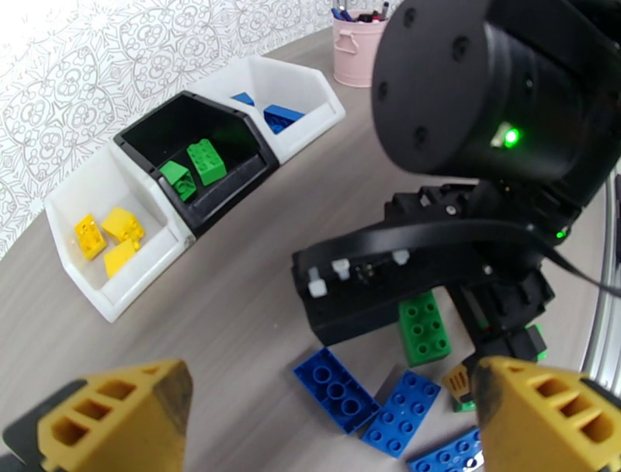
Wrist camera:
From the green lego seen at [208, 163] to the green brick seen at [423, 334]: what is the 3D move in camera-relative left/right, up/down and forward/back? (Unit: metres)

right by 0.214; down by 0.157; back by 0.133

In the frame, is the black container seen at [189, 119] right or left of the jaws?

left

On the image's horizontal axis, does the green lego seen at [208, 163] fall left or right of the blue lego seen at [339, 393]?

left

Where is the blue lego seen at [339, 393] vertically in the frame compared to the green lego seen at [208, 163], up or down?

down

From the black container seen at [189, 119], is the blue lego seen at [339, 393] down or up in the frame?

down

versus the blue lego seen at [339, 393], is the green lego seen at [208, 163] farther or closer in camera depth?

farther

